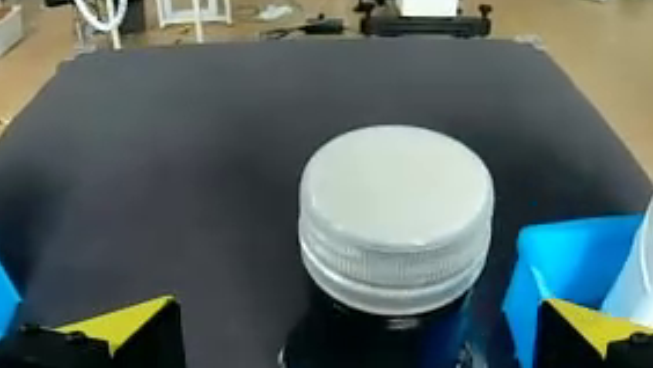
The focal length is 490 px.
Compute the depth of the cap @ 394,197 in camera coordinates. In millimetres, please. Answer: Around 92 millimetres.
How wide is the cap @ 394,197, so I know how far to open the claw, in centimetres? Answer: I'd estimate 3.7 centimetres.
